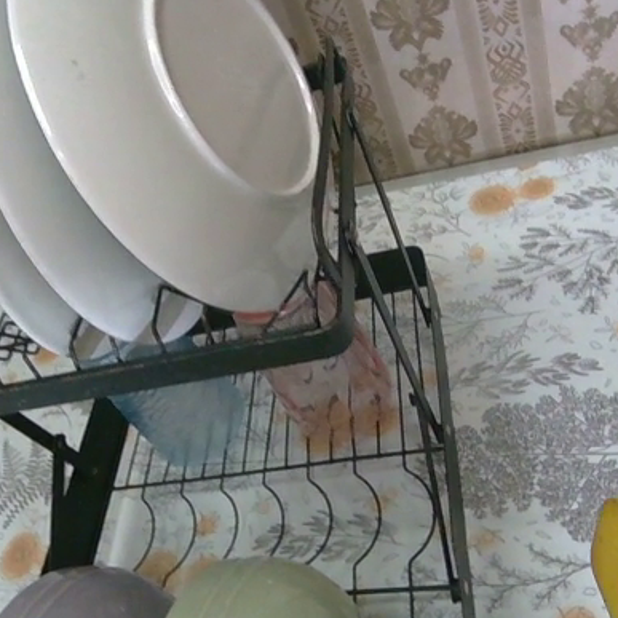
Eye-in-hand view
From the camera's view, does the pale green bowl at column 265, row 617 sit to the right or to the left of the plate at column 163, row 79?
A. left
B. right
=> B
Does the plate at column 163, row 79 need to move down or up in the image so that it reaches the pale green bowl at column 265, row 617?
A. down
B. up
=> A
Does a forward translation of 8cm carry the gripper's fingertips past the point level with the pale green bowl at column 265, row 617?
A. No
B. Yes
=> A
